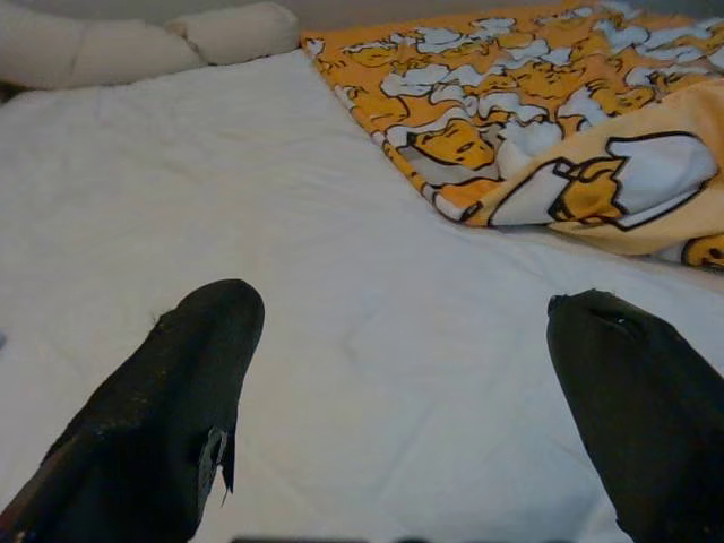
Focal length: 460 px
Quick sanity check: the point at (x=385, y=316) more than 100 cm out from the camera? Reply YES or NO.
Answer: NO
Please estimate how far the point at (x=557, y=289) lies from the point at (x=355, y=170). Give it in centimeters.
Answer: Close to 32.3 cm.
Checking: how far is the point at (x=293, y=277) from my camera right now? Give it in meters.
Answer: Close to 0.466 m.
